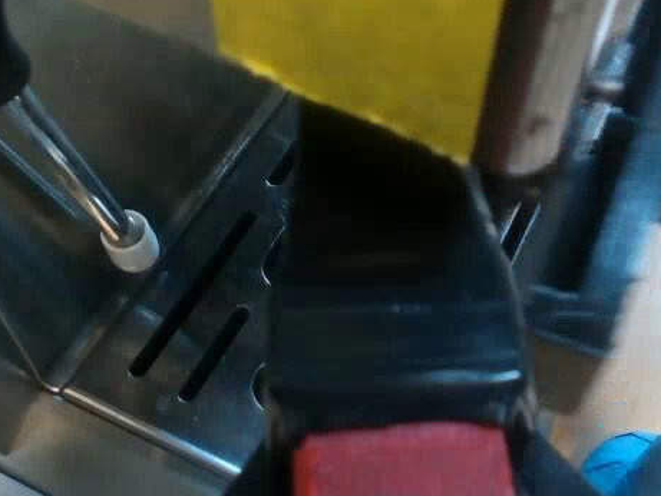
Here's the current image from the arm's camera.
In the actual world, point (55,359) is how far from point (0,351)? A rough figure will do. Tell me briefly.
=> It comes to 2cm.
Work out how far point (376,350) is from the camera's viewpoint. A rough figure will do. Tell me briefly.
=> It's about 9cm away.
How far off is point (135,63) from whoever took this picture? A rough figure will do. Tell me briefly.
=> Approximately 22cm.
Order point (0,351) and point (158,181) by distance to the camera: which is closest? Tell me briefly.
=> Point (0,351) is nearer the lens.
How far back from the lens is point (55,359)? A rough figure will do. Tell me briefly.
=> Its depth is about 25cm.
